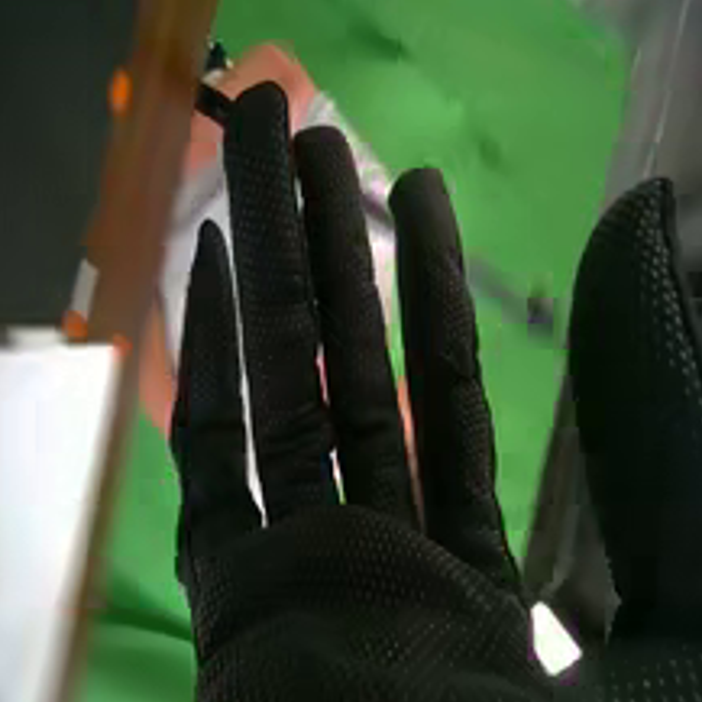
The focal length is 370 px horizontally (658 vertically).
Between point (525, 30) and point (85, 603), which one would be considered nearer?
point (85, 603)

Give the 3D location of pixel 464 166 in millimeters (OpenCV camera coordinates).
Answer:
(415, -381, 1336)

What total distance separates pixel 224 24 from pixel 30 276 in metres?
1.19

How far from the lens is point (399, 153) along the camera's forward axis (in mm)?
1298

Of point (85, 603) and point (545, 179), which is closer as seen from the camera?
point (85, 603)

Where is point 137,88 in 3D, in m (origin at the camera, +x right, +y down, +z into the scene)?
(-0.184, -0.127, 0.310)

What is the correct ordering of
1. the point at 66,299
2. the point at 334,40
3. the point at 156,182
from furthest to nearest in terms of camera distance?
the point at 334,40
the point at 156,182
the point at 66,299

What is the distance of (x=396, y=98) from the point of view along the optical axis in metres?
1.29

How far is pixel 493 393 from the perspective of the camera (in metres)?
1.36

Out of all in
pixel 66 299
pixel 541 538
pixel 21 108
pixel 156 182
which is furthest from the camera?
pixel 541 538

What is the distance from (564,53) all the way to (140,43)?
1.62m

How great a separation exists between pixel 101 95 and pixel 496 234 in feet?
4.31

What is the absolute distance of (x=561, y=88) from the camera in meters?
1.43

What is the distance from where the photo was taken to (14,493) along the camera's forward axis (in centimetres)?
26.2

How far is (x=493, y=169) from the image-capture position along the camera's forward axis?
4.457 feet

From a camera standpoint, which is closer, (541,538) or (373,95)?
(373,95)

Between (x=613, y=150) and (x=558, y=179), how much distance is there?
290 millimetres

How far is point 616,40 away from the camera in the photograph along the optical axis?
1518mm

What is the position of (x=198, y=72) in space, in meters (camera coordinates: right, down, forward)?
(-0.174, -0.179, 0.414)

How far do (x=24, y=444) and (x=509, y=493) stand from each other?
1.40 metres

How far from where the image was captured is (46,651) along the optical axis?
330 millimetres

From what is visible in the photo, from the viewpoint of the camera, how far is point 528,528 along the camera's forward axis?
4.491 feet

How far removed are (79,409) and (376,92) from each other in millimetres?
1153
